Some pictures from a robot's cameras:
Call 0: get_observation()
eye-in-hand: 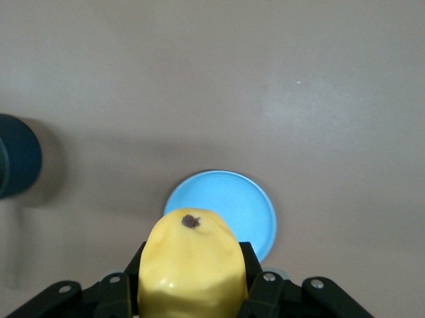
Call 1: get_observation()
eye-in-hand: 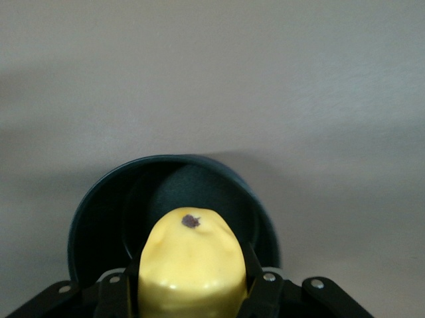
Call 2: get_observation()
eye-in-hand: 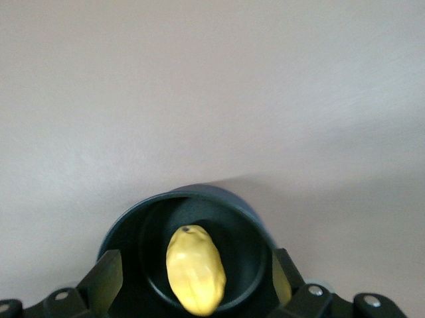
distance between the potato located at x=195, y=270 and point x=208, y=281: 0.7 in
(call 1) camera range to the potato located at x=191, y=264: 4.4 in
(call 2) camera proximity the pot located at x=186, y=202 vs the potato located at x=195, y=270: the potato
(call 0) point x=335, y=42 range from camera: 16.5 in
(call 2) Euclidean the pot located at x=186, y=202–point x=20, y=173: 8.7 in
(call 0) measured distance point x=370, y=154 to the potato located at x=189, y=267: 17.0 in
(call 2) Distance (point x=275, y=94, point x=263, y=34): 2.7 in
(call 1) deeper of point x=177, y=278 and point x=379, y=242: point x=379, y=242
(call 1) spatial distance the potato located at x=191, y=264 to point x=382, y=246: 9.8 in
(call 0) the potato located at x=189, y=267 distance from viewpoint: 4.5 in
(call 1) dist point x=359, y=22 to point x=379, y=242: 8.9 in
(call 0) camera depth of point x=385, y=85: 16.6 in
